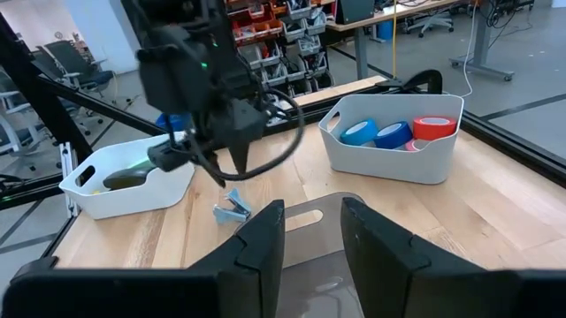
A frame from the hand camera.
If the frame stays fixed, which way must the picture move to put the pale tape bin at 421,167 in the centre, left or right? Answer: left
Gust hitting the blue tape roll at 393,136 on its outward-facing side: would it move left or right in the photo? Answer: left
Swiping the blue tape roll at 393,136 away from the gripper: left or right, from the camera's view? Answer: right
